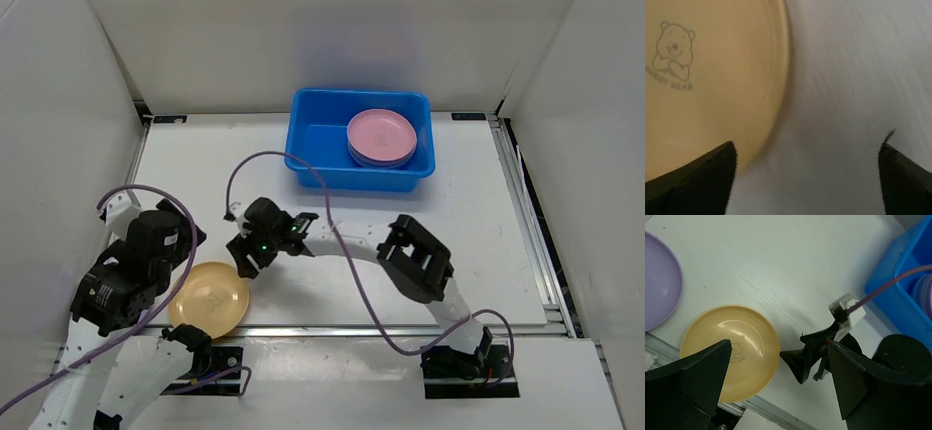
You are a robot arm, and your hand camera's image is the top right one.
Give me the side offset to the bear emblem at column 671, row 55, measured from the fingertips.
9.6 cm to the left.
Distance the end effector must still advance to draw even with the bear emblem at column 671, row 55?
Around 8.2 cm.
